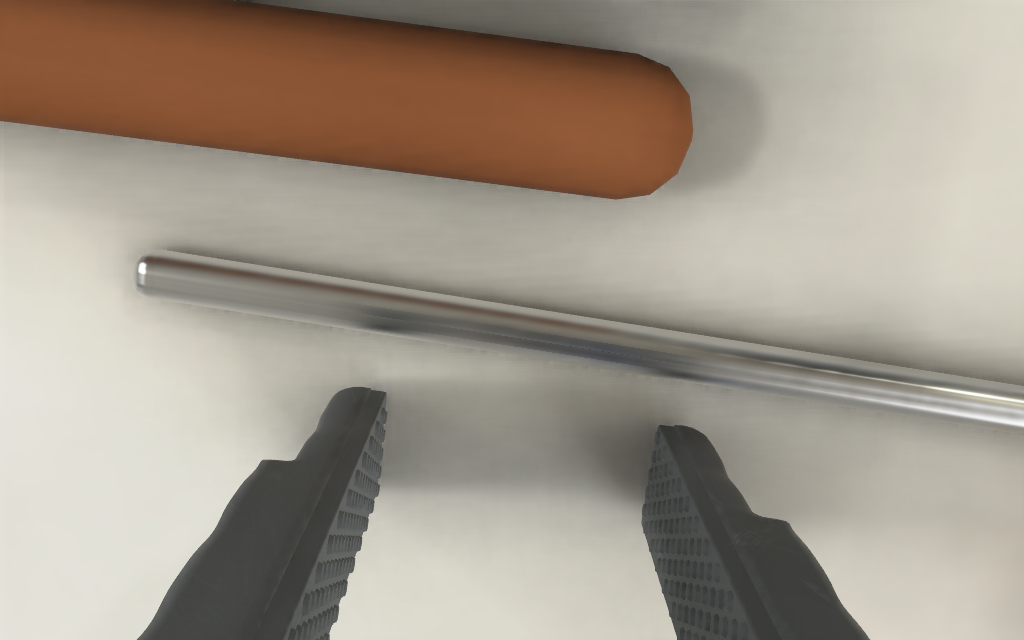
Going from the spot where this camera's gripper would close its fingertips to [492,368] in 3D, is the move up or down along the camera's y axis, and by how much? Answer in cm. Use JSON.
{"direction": "up", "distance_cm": 2.0}

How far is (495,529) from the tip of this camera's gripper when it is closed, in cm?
1.9

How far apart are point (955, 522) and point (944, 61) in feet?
0.335

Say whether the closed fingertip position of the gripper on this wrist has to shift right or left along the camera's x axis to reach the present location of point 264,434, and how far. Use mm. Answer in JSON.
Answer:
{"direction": "left", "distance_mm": 56}

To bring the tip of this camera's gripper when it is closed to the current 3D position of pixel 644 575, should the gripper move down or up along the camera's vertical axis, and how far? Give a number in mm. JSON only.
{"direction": "down", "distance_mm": 28}

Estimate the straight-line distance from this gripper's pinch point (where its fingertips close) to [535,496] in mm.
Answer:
12

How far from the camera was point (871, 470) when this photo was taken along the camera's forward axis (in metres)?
0.211

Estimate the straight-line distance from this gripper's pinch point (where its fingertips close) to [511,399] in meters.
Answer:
0.013

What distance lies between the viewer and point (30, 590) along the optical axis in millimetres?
216

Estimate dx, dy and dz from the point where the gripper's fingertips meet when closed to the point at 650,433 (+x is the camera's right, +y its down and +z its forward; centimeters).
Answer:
(3.0, -0.5, 0.3)

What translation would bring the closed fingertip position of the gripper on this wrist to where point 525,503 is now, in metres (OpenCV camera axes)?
(0.002, 0.011, 0.006)

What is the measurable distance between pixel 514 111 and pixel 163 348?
9.5cm

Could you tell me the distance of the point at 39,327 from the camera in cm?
20.4

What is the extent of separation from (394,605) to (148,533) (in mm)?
58

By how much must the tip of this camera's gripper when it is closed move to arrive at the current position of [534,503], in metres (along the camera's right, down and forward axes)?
(0.004, 0.011, 0.006)

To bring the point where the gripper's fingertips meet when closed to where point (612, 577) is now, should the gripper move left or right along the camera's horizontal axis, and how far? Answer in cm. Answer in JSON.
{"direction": "right", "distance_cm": 2.2}

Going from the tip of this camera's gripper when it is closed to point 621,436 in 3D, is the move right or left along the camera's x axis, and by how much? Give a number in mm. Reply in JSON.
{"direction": "right", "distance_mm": 24}

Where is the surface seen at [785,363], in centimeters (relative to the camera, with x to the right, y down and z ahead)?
(5.8, 0.9, 19.7)

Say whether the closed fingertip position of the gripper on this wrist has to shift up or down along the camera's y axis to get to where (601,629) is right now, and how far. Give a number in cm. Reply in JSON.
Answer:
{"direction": "down", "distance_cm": 4.2}

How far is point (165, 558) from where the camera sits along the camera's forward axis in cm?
21.4
